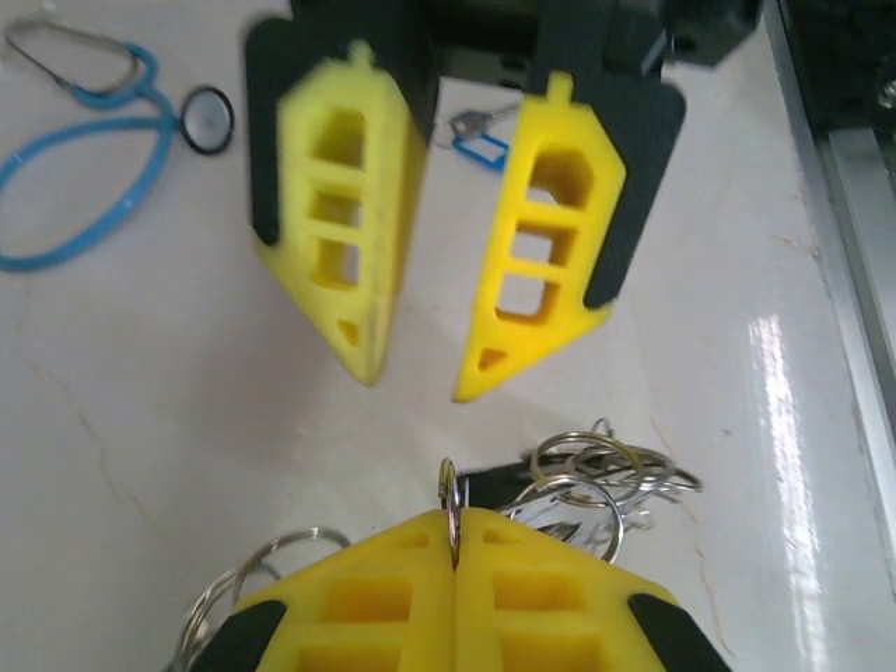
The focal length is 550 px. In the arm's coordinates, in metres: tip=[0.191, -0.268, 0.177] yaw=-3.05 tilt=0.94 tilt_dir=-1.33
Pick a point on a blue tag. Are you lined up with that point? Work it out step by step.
Blue tag: at (479, 140)
Where the gripper would land, going straight down: (537, 585)
Offset right in the picture: about -0.015 m
Offset up in the picture: about 0.252 m
Picture right, in the arm's axes = (cos(yaw), sin(yaw)) = (cos(-3.05), sin(-3.05)) = (-0.996, -0.091)
Picture up, in the arm's axes = (-sin(yaw), cos(yaw)) = (0.091, -0.996)
Move = offset right * picture right + offset up * picture up = -0.015 * (-0.996, -0.091) + 0.252 * (0.091, -0.996) = (0.038, -0.250) m
Target = tip + move = (0.191, -0.268) + (0.038, -0.250) = (0.229, -0.518) m
Length of the move = sqrt(0.038^2 + (-0.250)^2) = 0.253 m
Lined up (within 0.02 m)? 0.253 >= 0.02, so no
